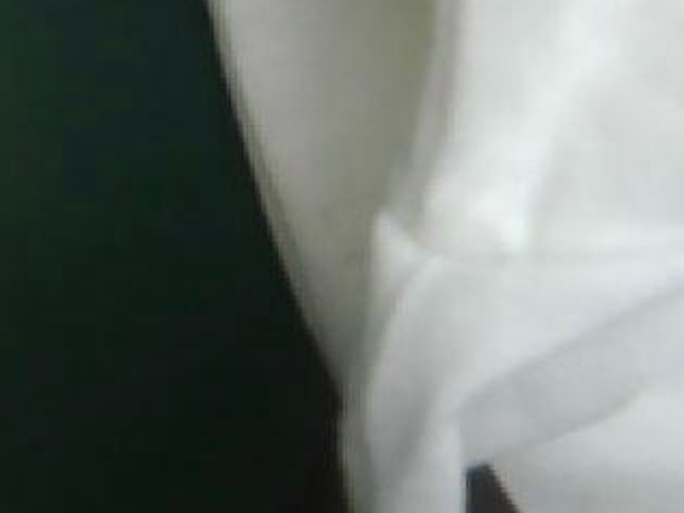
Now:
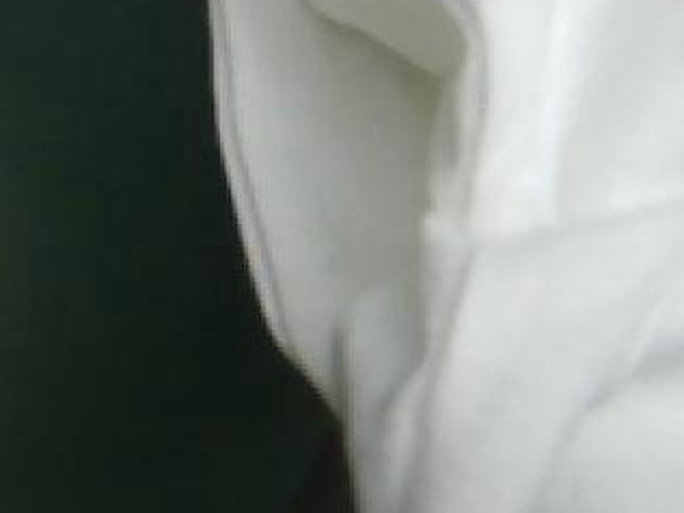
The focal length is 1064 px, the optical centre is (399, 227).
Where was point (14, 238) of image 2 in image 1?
out of view
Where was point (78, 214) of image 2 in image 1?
out of view
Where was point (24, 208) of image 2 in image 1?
out of view
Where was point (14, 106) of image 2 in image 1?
out of view
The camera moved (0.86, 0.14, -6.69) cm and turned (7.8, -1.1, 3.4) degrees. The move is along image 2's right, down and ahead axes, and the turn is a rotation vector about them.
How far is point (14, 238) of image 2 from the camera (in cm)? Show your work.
In image 1: out of view, so can't triangulate
Depth ≈ 16.6 cm
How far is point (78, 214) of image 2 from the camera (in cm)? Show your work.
In image 1: out of view, so can't triangulate
Depth ≈ 16.6 cm
